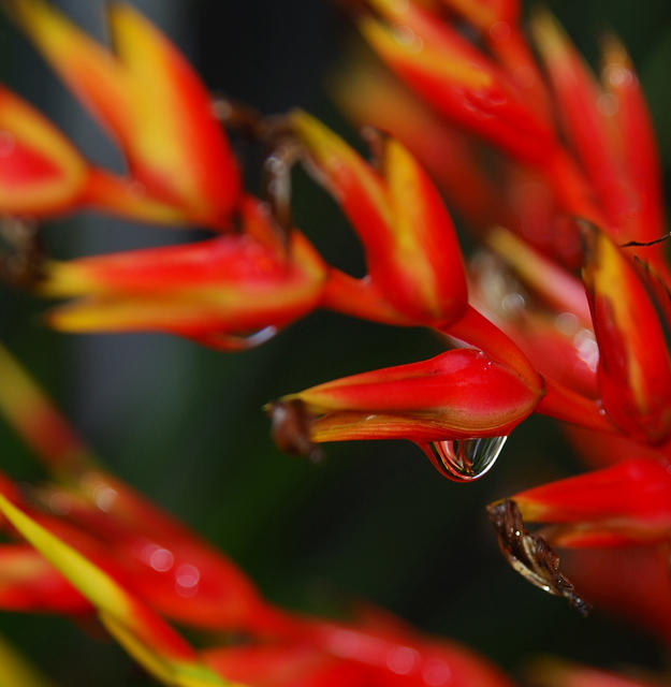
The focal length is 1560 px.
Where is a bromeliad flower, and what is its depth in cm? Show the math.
Position in the image: (194, 286)
Edge pixels: (42, 292), (325, 275)
Span in pixels = √((325 - 42)² + (292 - 275)²) = 284 px
True span ≈ 1.8 cm
Distance from the camera = focal length × true span / span in pixels = 1560 × 1.8 / 284 = 9.9 cm
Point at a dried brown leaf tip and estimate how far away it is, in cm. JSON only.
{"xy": [531, 554], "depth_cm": 8.7}
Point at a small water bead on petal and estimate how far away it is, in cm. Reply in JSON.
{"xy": [464, 456], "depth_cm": 9.3}
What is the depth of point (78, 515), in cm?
11.4
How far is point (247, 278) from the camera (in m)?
0.098
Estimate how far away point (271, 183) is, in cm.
10.0
